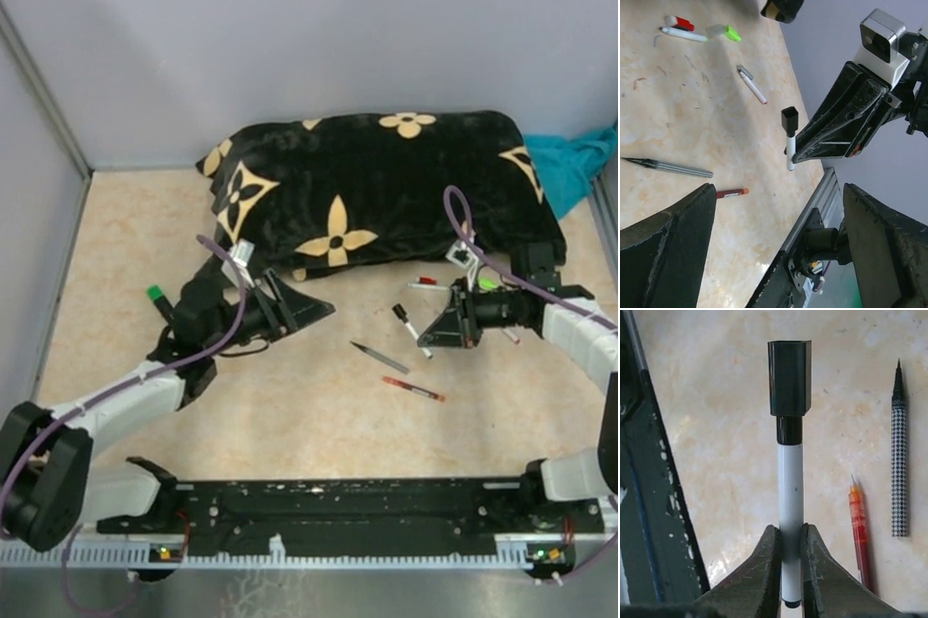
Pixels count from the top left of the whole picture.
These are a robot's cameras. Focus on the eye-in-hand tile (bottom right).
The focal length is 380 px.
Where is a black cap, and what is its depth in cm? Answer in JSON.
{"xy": [790, 390], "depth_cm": 11.9}
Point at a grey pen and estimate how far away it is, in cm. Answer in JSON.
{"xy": [901, 461], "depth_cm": 24.5}
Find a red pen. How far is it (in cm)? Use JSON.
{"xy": [860, 531], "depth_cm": 25.5}
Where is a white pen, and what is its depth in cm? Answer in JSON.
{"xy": [790, 488], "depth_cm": 13.1}
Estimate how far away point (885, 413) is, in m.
0.265
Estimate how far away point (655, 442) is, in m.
0.449
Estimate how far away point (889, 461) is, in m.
0.259
